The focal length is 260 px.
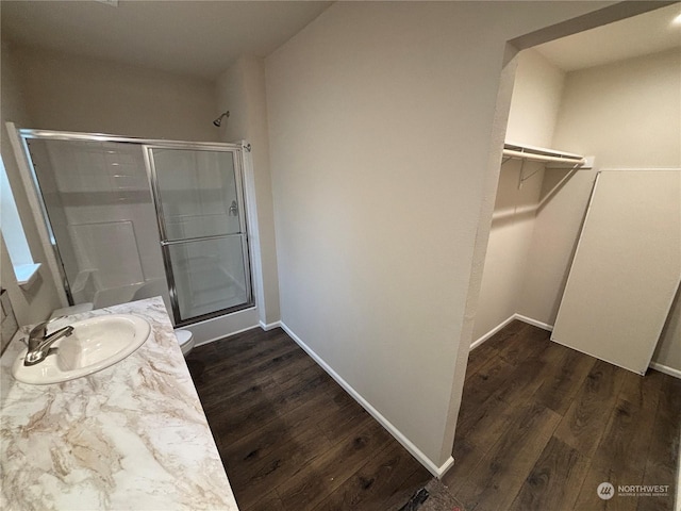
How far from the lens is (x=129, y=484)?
0.58 metres

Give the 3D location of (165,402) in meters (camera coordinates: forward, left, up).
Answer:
(0.79, 0.54, -0.45)

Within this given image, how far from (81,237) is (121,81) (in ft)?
4.63

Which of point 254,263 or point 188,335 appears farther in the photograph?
point 254,263

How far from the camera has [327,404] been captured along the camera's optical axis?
5.98ft

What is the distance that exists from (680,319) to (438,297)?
7.44 ft

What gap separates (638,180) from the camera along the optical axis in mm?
1984

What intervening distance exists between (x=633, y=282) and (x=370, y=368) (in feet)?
7.27

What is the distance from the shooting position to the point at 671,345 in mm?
2012

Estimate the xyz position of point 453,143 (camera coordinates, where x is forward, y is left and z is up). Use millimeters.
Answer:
(1033, -453, 449)

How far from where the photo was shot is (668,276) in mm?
1906

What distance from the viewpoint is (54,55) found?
196 cm

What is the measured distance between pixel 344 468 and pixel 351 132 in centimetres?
187

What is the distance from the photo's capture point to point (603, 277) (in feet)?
7.16

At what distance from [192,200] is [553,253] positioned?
3.66 meters

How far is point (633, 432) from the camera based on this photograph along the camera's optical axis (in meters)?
1.58

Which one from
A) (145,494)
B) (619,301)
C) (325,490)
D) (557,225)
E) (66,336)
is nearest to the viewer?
(145,494)

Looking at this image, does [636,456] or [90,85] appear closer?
[636,456]

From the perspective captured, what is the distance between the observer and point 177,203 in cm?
251

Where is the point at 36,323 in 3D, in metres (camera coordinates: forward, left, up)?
(1.28, 1.51, -0.34)

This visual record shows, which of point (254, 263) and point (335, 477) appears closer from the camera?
point (335, 477)

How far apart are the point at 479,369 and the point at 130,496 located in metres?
2.28

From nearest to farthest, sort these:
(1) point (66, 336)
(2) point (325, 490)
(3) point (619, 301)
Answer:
1. (1) point (66, 336)
2. (2) point (325, 490)
3. (3) point (619, 301)
